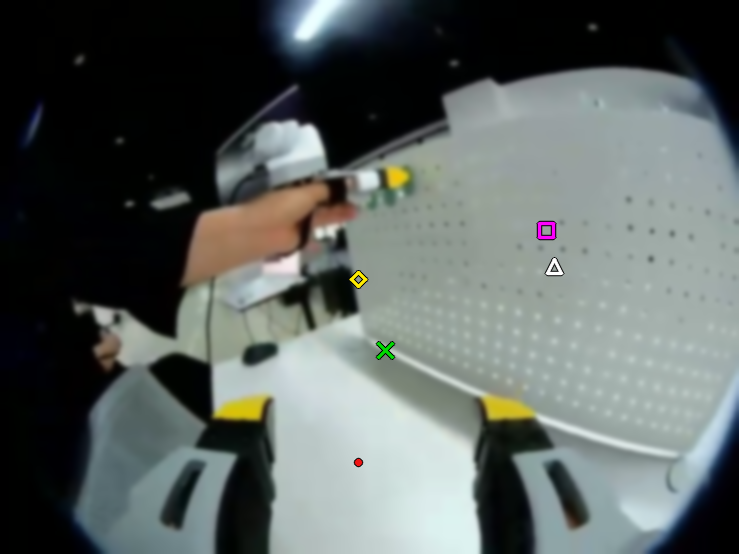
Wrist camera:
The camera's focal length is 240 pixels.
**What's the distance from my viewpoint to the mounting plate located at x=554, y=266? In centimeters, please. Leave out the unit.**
20.0

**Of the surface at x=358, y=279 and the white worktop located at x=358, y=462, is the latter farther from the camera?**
Nope.

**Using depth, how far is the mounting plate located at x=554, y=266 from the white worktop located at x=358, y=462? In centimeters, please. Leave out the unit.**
31.9

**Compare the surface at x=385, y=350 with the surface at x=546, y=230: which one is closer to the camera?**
surface at x=546, y=230

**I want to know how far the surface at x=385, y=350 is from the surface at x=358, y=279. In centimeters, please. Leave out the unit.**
16.4

